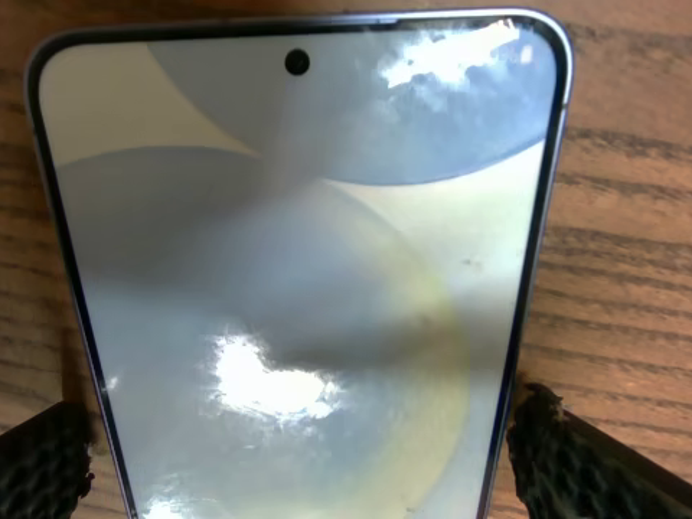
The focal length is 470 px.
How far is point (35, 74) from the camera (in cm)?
6.7
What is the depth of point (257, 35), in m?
0.066
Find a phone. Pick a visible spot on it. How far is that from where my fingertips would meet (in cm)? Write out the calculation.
Where the fingertips would meet: at (282, 426), depth: about 9.5 cm
Phone: at (300, 447), depth: about 9.5 cm
Forward = object depth - fingertip depth = 9.5 - 9.5 = 0.0 cm
Right of the fingertips: about 0.4 cm
Down from the fingertips: about 0.4 cm
Total distance = sqrt(forward^2 + right^2 + down^2) = sqrt(0.0^2 + 0.4^2 + 0.4^2) = 0.6 cm
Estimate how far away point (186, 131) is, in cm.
7.0
